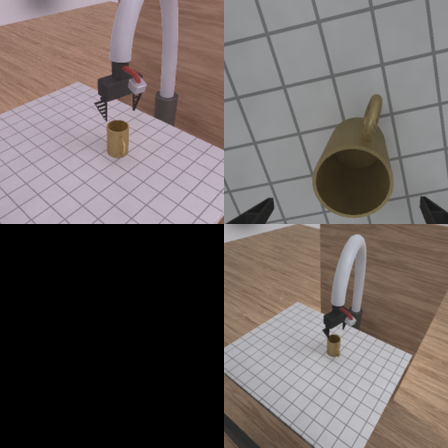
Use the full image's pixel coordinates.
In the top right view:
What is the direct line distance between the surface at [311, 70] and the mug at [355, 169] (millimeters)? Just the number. 125
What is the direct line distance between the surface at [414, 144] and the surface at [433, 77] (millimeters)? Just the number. 80
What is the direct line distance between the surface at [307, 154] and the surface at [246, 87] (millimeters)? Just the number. 103
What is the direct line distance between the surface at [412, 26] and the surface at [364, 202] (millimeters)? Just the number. 184
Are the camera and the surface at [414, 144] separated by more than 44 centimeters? No.
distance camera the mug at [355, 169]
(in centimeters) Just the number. 26.7
